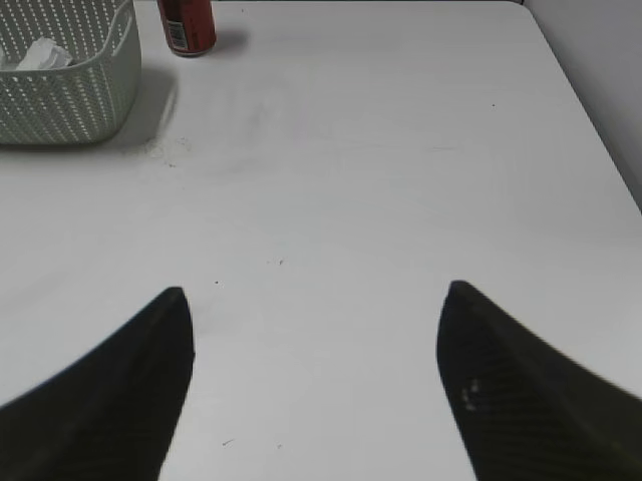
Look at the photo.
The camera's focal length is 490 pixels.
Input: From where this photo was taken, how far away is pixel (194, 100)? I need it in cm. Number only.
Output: 52.1
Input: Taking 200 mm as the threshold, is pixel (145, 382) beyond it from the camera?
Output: No
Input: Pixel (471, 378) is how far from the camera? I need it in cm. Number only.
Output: 10.3
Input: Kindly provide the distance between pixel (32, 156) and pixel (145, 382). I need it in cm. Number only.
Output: 46.3
